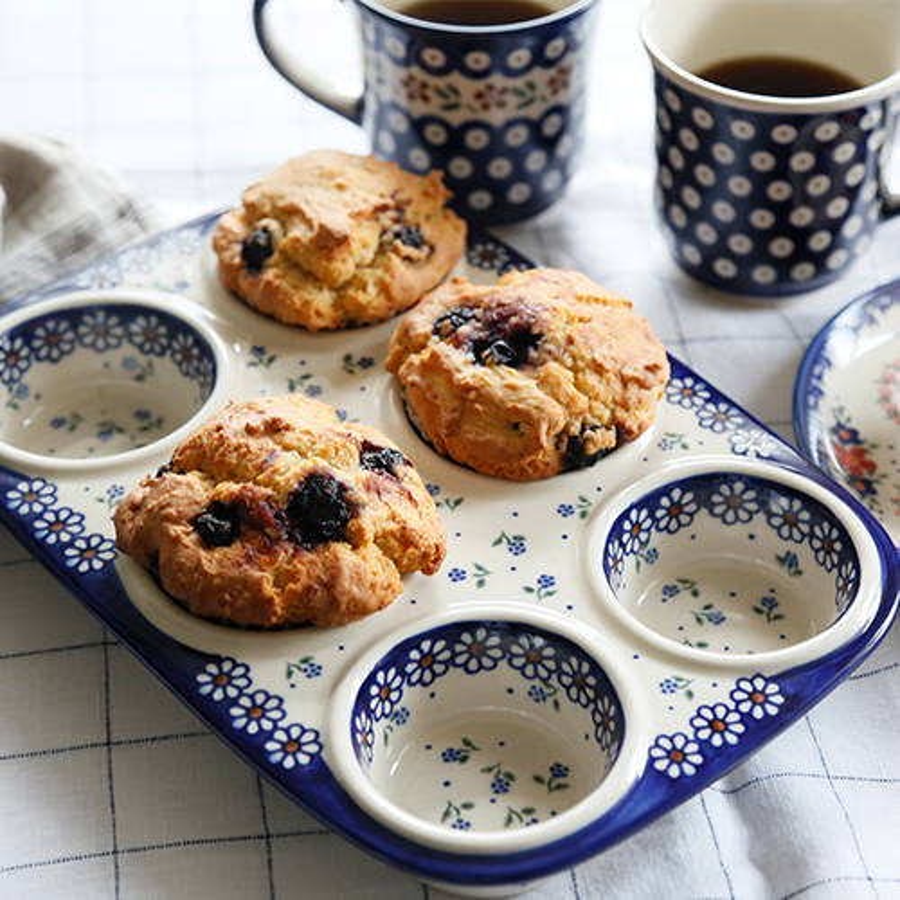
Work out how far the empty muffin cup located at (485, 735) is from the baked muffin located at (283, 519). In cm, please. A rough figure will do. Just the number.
8
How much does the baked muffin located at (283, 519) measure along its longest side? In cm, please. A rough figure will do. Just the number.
9
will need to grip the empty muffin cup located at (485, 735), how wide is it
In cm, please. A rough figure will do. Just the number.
8
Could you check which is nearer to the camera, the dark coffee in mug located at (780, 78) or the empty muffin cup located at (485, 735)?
empty muffin cup
